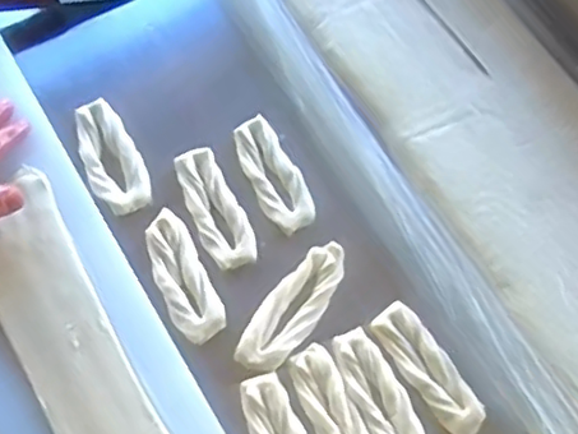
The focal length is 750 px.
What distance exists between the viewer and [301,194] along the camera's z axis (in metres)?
0.639

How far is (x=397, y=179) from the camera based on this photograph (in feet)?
2.085

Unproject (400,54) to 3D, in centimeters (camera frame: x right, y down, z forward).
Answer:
(9.9, -14.5, 67.2)

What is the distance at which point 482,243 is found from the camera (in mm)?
620

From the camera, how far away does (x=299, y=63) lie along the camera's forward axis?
2.207 feet

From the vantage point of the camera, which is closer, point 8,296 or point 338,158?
point 8,296

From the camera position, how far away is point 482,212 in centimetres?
62.7

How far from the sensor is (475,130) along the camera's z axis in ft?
2.140

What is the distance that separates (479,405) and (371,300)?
0.379 feet

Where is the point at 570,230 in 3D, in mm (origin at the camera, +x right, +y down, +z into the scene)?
(232, 11, 624)

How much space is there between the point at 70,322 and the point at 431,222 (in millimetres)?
299

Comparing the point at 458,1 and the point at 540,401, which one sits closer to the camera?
the point at 540,401

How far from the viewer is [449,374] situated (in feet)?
1.948

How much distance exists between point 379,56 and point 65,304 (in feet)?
1.124

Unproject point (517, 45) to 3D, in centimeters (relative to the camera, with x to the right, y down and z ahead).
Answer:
(20.8, -15.6, 68.8)

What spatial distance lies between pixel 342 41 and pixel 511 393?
1.092ft

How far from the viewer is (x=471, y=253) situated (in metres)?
0.614

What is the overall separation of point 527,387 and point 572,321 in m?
0.066

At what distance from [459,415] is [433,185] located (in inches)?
7.36

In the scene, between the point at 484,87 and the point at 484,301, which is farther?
the point at 484,87

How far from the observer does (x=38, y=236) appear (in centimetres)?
60.0
